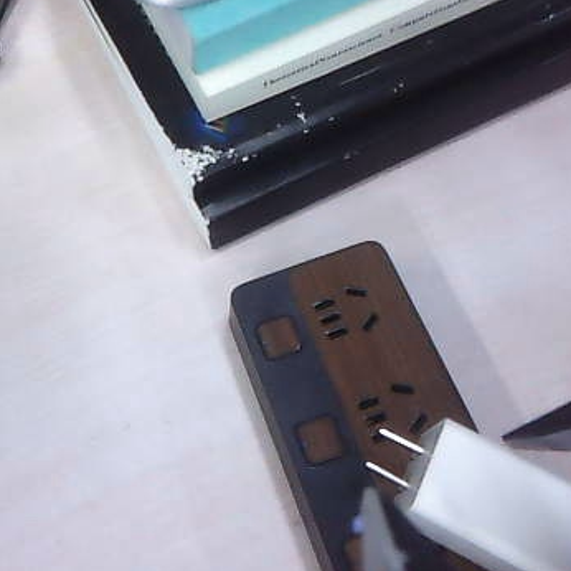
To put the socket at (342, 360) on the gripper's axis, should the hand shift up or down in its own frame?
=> down
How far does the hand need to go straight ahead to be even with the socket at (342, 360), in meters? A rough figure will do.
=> 0.17 meters
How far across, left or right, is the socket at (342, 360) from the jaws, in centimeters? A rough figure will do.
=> right by 7 centimeters
